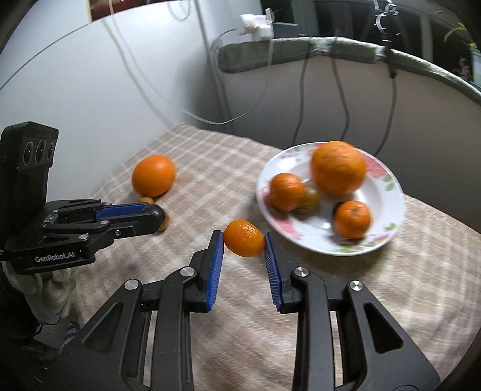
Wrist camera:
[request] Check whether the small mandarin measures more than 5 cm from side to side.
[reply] nope
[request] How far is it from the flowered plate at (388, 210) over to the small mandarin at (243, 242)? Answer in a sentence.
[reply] The straight-line distance between the flowered plate and the small mandarin is 16.7 cm.
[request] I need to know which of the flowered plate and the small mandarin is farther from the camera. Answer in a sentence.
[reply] Checking the flowered plate against the small mandarin, the farther from the camera turns out to be the flowered plate.
